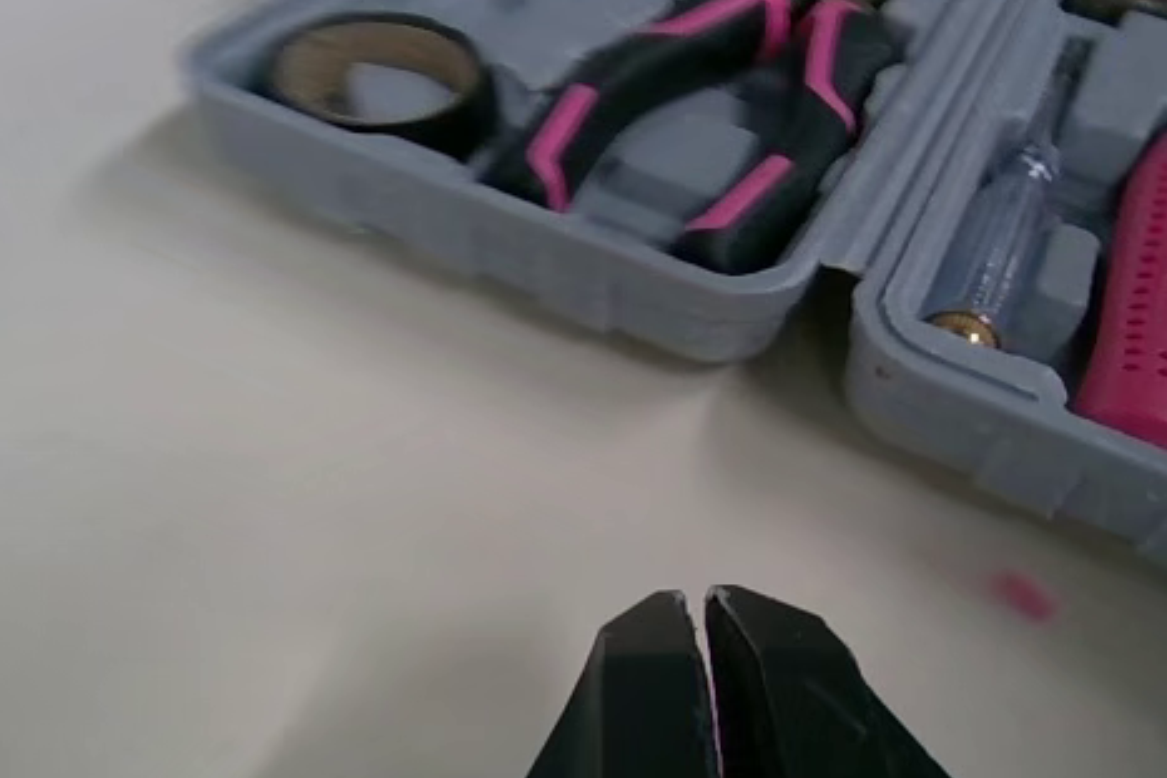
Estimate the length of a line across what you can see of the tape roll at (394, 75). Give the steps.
Physical size ≈ 3.9 cm
Edge pixels: (281, 46), (495, 101)
Size in the image = √((495 − 281)² + (101 − 46)²) = 221 px
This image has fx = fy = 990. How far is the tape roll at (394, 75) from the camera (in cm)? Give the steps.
Distance from the camera = focal length × physical size ÷ size in the image = 990 × 3.9 ÷ 221 = 17.5 cm
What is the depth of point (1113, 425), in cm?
14.5
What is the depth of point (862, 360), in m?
0.15
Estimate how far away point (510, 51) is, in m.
0.19
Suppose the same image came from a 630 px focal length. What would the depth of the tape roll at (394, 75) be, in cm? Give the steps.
Distance from the camera = focal length × physical size ÷ size in the image = 630 × 3.9 ÷ 221 = 11.1 cm
